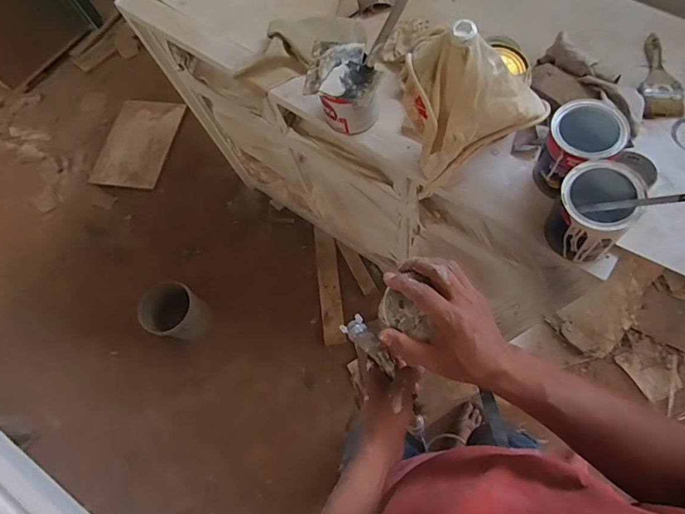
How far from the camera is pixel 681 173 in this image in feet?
2.110

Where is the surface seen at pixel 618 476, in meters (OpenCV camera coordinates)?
(0.276, 0.219, 0.379)

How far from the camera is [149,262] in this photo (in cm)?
180.3

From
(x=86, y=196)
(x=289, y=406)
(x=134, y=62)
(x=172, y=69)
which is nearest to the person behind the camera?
(x=172, y=69)

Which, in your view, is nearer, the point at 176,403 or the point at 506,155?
the point at 506,155

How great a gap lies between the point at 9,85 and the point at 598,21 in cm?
262.8

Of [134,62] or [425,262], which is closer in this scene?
[425,262]

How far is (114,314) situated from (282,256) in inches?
27.82

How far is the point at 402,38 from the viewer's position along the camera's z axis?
84.0 cm

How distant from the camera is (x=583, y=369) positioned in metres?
1.363

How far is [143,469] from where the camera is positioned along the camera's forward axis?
149.2 centimetres

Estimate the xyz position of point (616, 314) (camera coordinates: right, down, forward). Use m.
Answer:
(0.987, 0.206, 1.368)

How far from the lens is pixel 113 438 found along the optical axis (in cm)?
152.4

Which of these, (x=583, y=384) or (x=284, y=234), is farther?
(x=284, y=234)

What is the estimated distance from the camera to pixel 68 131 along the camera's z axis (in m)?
2.058

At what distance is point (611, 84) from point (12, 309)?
2205 mm

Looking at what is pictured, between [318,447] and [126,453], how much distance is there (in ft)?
2.211

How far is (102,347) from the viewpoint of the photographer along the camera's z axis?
166.7 cm

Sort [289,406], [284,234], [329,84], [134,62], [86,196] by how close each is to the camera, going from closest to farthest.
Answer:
[329,84] < [289,406] < [284,234] < [86,196] < [134,62]

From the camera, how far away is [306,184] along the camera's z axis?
4.276 ft

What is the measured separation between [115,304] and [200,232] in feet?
1.443

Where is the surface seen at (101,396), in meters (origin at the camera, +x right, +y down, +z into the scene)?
(-0.863, 0.506, 1.571)

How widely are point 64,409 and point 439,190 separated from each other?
1.564 meters
